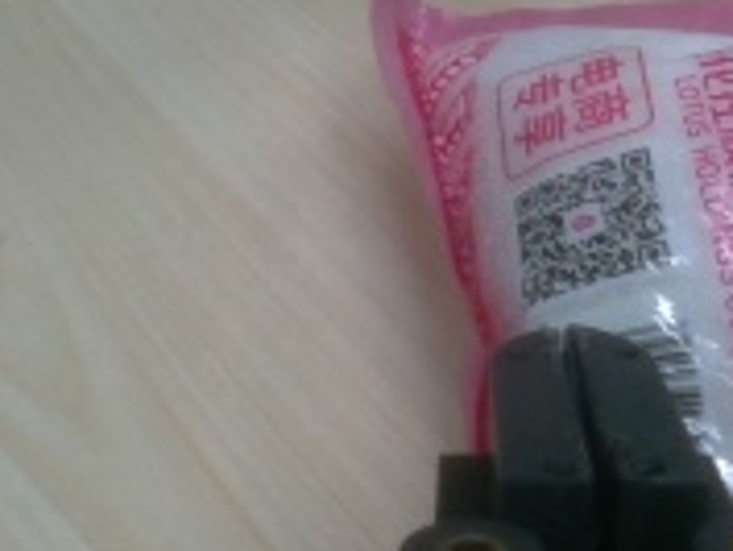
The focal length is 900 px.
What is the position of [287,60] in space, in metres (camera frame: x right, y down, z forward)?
(-0.016, -0.046, 0.203)

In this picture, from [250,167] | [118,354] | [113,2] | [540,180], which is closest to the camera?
[540,180]

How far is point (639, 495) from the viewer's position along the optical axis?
72 millimetres

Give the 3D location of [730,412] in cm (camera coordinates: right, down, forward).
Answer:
(4.1, 1.5, 9.7)

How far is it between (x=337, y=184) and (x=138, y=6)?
0.228 ft

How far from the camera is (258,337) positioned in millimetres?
165

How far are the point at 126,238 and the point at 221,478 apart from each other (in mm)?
54

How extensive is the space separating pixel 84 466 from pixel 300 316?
0.044m

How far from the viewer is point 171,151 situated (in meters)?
0.190

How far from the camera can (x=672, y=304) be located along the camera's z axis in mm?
101

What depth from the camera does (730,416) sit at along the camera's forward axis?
97mm

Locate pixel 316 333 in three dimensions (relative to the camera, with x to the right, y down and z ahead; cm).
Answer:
(-0.8, 1.1, 16.4)

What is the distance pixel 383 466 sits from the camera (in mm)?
149

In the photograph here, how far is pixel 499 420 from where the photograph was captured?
0.278 feet

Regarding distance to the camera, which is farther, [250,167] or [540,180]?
[250,167]

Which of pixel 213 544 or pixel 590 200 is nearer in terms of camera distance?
pixel 590 200

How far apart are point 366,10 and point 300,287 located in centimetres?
7.6

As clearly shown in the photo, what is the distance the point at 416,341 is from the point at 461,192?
0.034 m

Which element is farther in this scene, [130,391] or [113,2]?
[113,2]

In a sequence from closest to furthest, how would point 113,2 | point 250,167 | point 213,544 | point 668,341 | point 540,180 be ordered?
1. point 668,341
2. point 540,180
3. point 213,544
4. point 250,167
5. point 113,2

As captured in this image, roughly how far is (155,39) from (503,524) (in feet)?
0.542

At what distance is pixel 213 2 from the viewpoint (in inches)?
8.45

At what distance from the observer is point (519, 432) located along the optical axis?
0.081m
